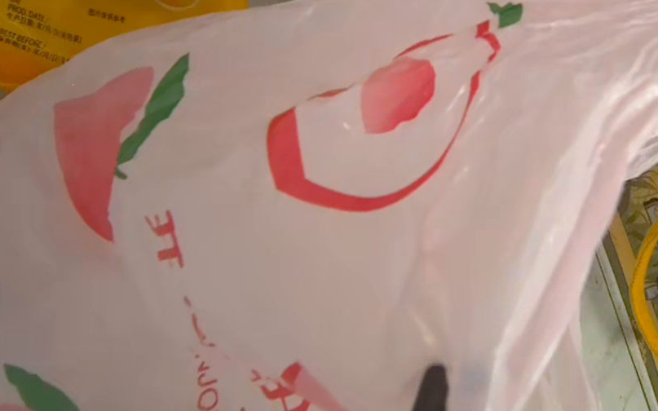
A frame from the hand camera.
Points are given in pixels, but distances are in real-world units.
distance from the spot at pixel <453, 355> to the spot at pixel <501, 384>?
approximately 0.9 cm
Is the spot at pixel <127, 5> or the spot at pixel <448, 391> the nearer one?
the spot at pixel <448, 391>
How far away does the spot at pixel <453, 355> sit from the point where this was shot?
approximately 9.2 cm
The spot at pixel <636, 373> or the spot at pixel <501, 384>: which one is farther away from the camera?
the spot at pixel <636, 373>
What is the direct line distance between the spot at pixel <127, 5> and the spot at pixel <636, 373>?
approximately 52.7 cm
